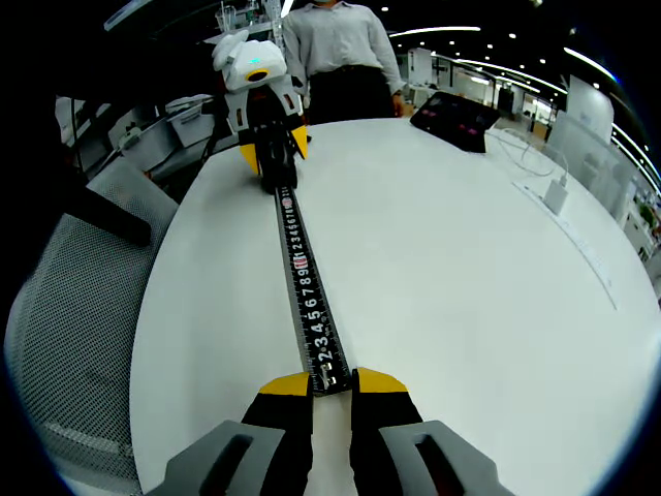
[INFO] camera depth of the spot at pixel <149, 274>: 22 cm.
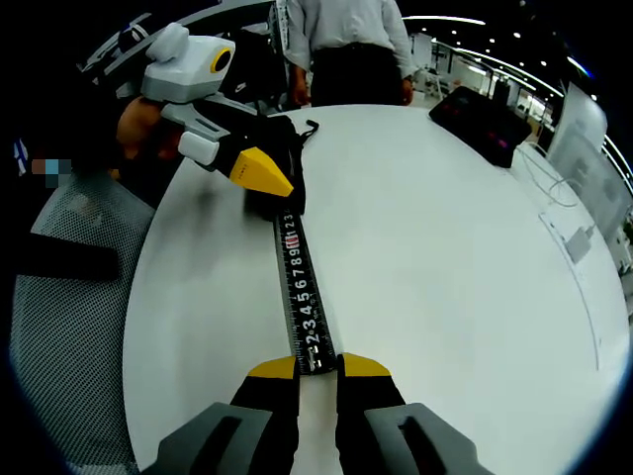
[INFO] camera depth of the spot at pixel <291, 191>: 17 cm.
